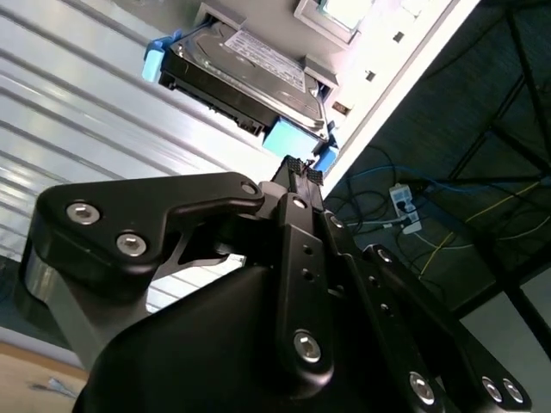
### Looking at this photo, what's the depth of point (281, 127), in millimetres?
189mm

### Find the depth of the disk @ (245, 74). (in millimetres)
195mm

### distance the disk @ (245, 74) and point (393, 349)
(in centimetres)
16.7cm

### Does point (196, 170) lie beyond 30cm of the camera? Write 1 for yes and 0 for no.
1

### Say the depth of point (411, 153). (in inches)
47.9in

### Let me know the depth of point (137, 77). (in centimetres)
33.3cm

